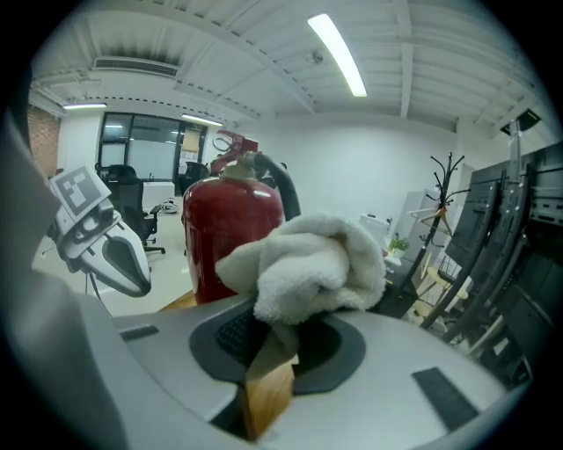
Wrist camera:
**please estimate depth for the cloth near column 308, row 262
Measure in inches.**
2.8in.

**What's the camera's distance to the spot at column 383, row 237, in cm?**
The camera is 109.4cm from the spot at column 383, row 237.

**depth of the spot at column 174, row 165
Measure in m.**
3.508m, roughly.

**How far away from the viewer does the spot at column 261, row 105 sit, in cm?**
261.4cm from the camera.

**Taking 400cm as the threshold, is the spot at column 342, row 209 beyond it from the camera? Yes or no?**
no

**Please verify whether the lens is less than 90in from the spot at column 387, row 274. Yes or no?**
yes

